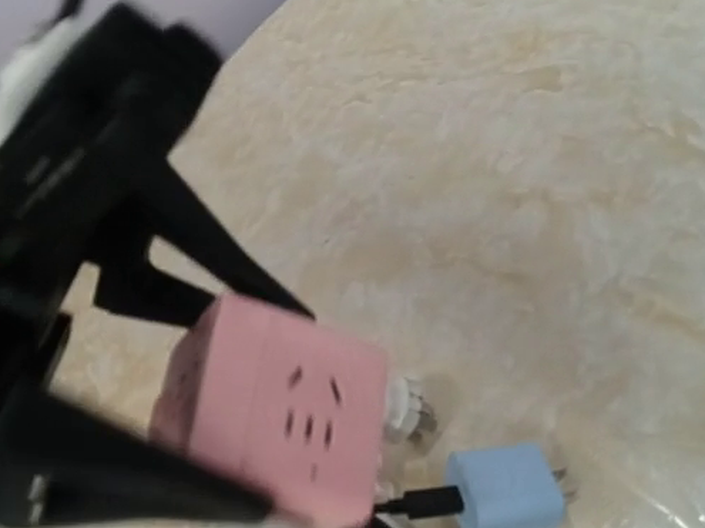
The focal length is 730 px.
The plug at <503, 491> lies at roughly 31.0 cm from the camera.
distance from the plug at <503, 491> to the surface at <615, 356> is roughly 10.3 cm
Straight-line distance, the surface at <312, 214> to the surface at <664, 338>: 26.1 cm.
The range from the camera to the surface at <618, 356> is 36.3 cm.
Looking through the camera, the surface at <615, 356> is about 36.4 cm away.
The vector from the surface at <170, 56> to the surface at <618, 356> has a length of 30.3 cm.
